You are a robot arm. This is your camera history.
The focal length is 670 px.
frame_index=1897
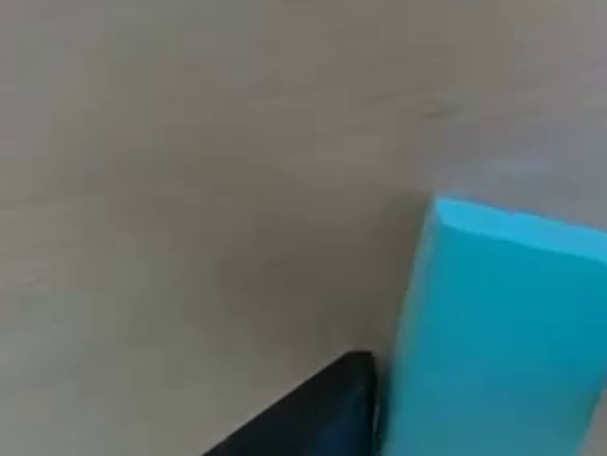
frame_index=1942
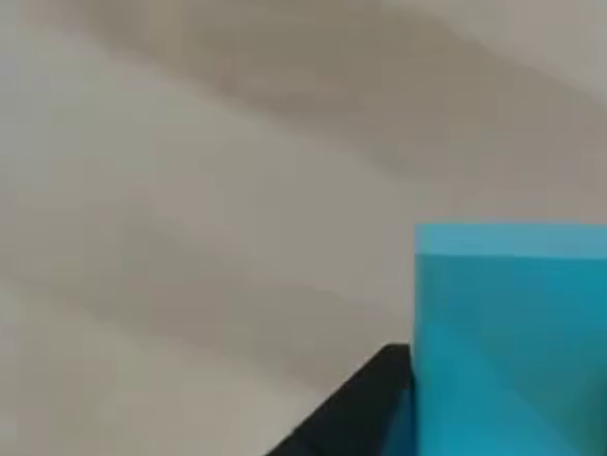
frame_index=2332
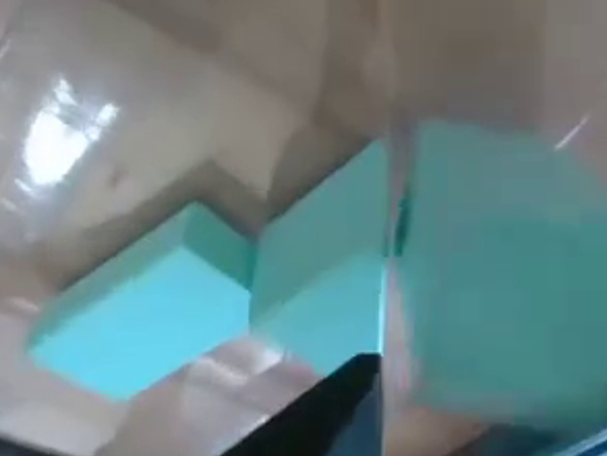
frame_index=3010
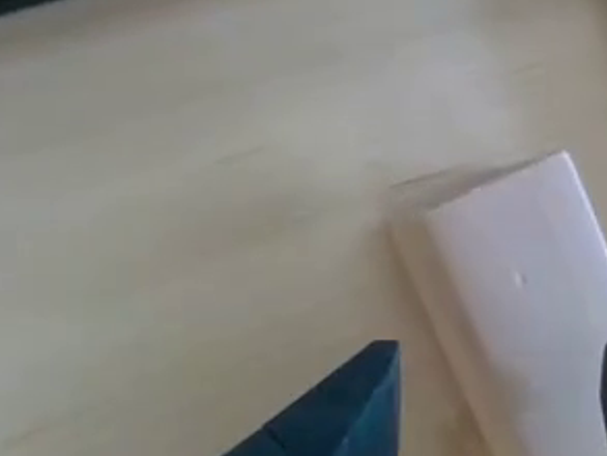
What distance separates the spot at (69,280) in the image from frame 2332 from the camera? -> 0.198 m
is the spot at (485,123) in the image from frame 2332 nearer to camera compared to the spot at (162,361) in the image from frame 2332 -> yep
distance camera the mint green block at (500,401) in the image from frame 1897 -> 0.091 m
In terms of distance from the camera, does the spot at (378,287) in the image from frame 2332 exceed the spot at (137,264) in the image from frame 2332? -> nope
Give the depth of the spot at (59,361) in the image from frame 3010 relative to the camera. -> 0.143 m
